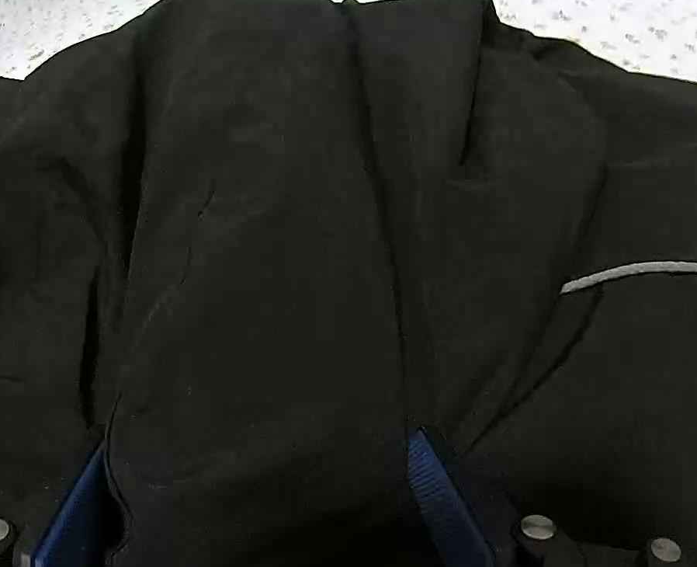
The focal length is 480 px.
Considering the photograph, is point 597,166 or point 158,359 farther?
point 597,166

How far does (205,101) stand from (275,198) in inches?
1.74

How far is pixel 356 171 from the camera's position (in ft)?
0.41

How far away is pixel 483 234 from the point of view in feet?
0.42

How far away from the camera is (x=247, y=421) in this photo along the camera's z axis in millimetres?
94

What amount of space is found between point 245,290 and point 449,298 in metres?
0.05

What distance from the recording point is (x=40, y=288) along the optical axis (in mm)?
132

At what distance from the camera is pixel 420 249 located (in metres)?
0.13

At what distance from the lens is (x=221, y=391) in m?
0.10

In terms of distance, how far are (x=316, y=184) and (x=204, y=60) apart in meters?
0.06

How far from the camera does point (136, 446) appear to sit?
0.09m

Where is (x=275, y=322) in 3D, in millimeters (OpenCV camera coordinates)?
(-16, 9, 103)

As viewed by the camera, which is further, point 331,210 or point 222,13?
point 222,13

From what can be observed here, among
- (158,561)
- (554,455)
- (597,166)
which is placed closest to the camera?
(158,561)

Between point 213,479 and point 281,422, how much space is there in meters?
0.02

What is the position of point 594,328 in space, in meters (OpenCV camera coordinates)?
(0.073, 0.012, 0.126)

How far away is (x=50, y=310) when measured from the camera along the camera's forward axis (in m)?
0.13

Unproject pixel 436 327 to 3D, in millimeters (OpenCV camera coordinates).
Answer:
(22, 11, 119)

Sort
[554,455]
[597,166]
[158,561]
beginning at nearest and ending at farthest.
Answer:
[158,561] → [554,455] → [597,166]

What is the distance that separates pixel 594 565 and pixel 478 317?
6.8cm

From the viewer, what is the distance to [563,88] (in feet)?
0.49

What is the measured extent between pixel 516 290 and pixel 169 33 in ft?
0.48

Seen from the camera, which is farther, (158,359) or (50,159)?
(50,159)
